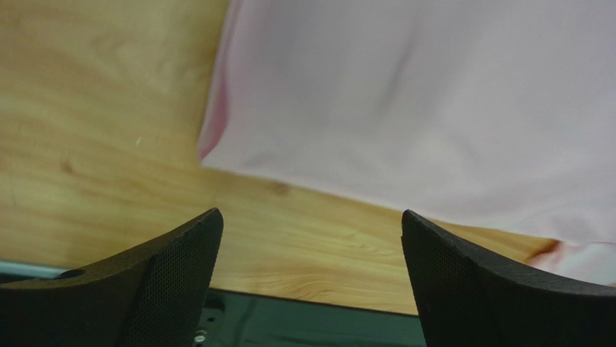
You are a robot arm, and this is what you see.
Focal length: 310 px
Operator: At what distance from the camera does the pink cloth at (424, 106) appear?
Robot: 0.226m
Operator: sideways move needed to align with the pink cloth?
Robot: Right 0.082m
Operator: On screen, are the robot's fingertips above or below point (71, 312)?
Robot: Above
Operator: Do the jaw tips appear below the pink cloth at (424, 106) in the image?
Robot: Yes
